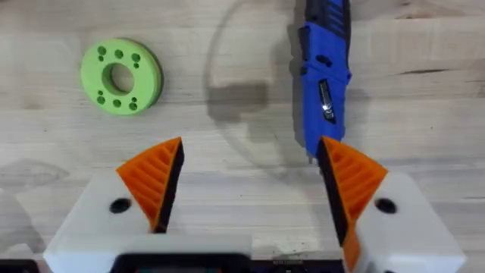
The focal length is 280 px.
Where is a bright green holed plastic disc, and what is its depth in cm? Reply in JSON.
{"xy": [117, 51], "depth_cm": 31.3}
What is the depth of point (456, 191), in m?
0.376
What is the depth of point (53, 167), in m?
0.384
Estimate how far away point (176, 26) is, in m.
0.319
